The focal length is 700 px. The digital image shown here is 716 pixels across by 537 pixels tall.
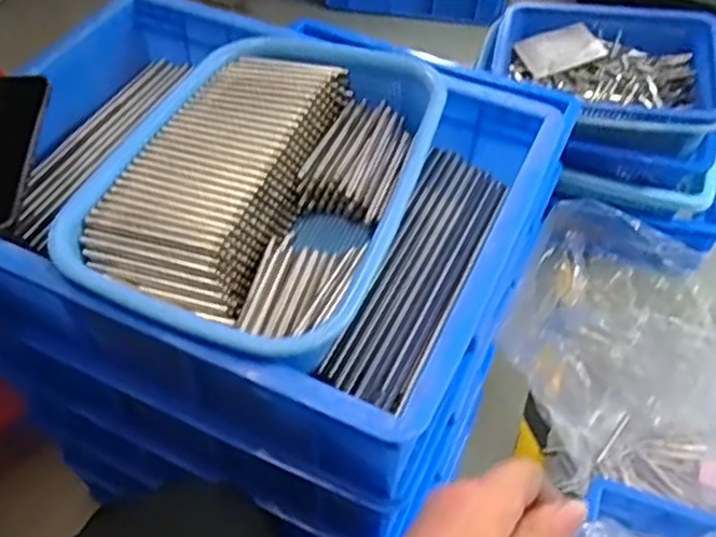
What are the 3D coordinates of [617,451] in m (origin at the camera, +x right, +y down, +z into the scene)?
(0.322, 0.227, 0.882)

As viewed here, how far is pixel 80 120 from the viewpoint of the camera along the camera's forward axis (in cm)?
60.5

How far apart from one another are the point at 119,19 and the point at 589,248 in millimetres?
756

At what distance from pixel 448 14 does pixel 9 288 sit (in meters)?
1.235

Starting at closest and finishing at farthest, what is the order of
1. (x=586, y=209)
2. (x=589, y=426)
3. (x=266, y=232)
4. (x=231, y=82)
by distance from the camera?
(x=266, y=232) → (x=231, y=82) → (x=589, y=426) → (x=586, y=209)

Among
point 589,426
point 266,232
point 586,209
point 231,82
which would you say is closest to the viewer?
point 266,232

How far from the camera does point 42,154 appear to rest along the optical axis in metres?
0.556

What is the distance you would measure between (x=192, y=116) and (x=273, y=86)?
7.3 cm

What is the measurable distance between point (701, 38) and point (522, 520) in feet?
2.939

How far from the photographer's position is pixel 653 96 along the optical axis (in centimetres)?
97.7

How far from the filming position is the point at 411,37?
153.7cm

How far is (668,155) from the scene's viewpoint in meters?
0.955

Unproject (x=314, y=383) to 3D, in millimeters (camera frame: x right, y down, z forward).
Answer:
(-24, 63, 384)

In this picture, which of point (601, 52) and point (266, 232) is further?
point (601, 52)

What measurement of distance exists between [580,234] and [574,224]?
0.060ft

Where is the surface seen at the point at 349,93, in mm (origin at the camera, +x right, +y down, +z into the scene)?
(-7, -142, 569)

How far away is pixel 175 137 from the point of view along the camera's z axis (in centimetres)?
51.5

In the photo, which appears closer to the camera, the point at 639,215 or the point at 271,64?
the point at 271,64

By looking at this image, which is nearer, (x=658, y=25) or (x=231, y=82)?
(x=231, y=82)

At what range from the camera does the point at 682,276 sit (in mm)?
1028

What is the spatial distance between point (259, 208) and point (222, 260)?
5.5 cm

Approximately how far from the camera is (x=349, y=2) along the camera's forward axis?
1.514 meters

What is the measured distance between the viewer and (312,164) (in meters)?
0.541
